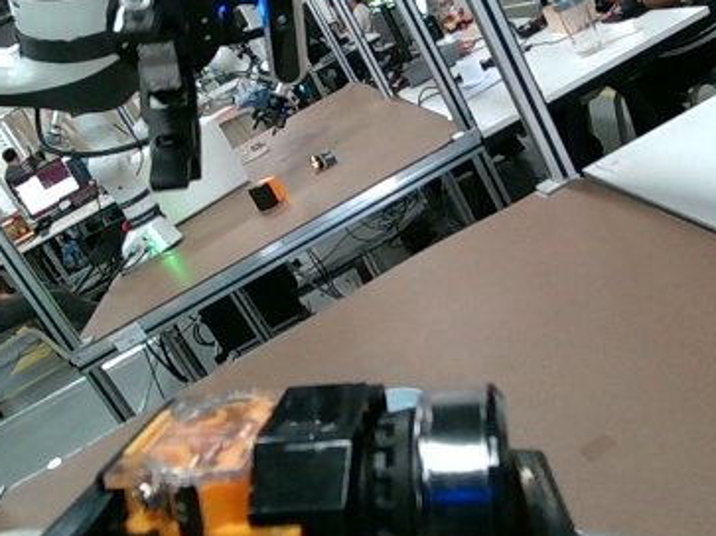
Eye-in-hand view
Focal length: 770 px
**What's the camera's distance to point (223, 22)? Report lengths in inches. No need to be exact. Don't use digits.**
twenty inches

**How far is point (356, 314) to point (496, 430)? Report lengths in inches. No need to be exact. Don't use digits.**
forty-five inches

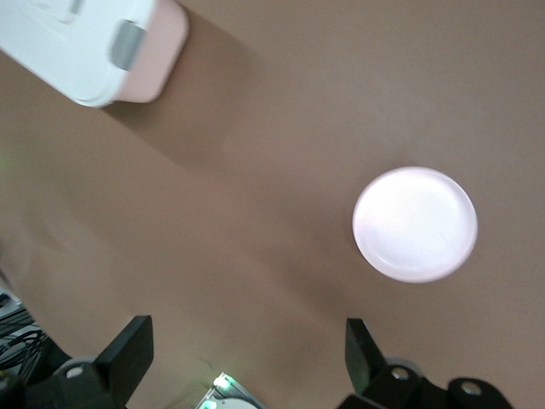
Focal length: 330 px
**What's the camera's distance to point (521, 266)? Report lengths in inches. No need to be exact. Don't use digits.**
twenty inches

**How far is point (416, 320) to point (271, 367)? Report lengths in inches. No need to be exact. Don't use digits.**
twelve inches

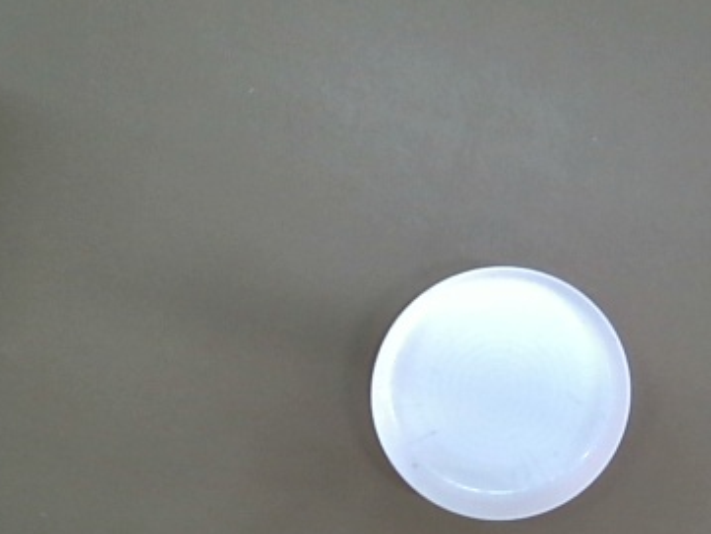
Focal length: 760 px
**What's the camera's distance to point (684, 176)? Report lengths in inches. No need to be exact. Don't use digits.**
twenty-one inches

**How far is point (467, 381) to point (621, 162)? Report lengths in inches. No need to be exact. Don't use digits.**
eight inches

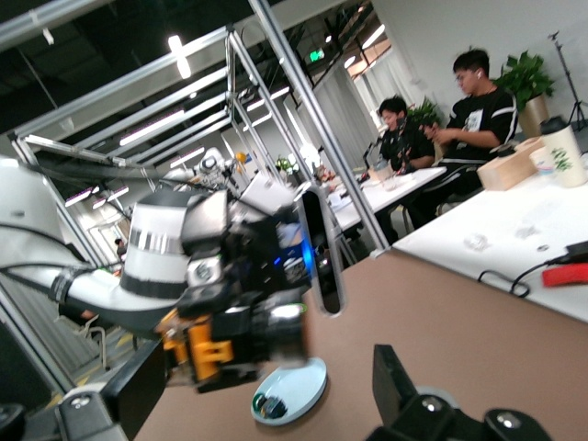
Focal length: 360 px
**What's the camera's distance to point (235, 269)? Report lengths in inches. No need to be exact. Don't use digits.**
eleven inches

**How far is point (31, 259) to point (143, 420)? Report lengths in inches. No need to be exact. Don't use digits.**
thirteen inches

